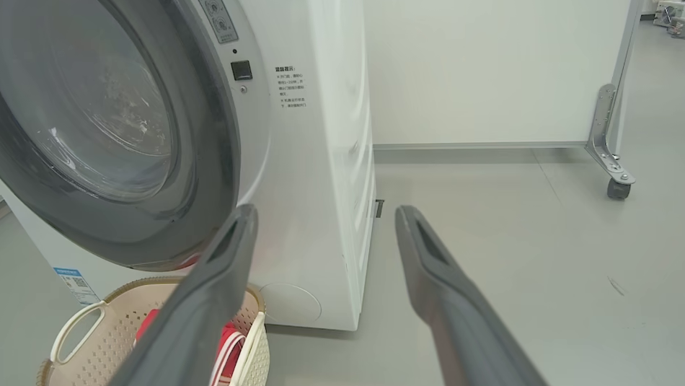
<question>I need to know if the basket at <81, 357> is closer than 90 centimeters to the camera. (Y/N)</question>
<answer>Y</answer>
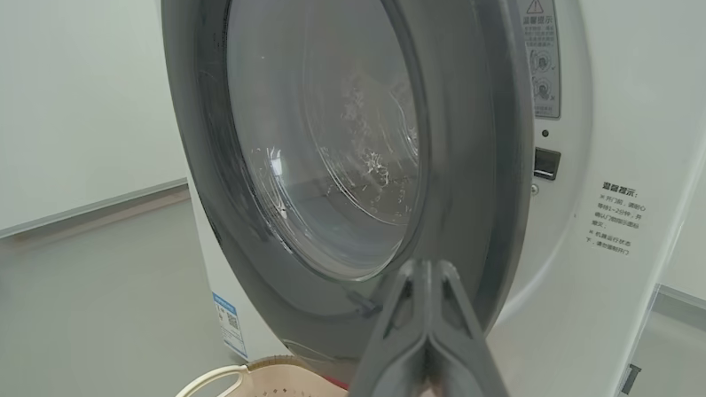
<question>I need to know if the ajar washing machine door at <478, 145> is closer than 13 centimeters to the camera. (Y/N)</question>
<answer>N</answer>
